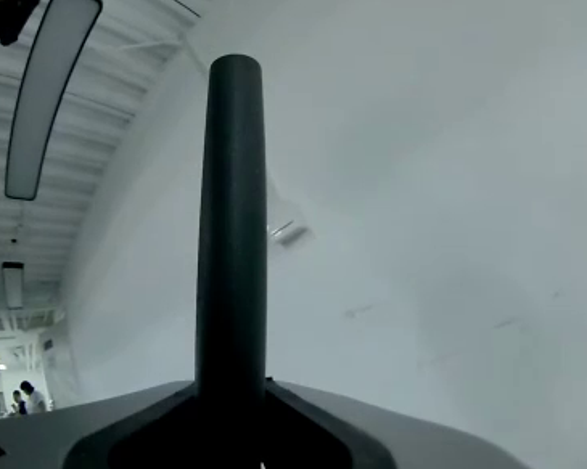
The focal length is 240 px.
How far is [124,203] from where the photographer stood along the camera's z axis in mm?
1236

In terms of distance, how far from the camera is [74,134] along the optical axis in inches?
45.50

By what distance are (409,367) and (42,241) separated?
3019 millimetres

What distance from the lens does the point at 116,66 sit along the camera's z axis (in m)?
1.012

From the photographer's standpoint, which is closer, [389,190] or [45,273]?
[389,190]

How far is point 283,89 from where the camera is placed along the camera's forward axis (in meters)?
0.703

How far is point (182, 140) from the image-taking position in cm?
96.0

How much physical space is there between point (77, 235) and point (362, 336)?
2703 mm

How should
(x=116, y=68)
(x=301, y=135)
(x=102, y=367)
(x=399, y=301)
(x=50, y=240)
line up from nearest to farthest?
(x=399, y=301), (x=301, y=135), (x=116, y=68), (x=102, y=367), (x=50, y=240)

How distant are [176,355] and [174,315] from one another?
16.9 centimetres

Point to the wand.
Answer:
(233, 261)

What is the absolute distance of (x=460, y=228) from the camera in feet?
1.471

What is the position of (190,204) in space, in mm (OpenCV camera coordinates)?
(-388, -119, 872)

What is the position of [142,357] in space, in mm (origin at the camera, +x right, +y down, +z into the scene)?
(-735, 623, 974)

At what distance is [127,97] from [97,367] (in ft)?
6.650

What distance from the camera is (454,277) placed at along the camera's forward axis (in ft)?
1.454

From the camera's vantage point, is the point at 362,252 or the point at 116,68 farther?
the point at 116,68

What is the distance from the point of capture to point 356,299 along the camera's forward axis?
53.3 cm
